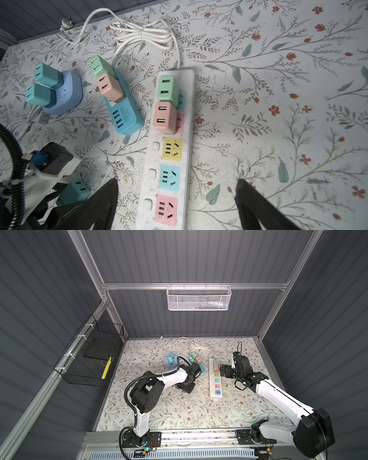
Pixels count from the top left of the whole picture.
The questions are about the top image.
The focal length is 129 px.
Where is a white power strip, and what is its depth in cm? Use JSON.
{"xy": [169, 139], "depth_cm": 22.4}
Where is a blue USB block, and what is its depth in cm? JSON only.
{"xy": [125, 117], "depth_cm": 25.8}
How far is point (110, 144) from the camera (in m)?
0.286
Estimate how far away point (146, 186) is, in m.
0.212
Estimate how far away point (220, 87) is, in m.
0.259
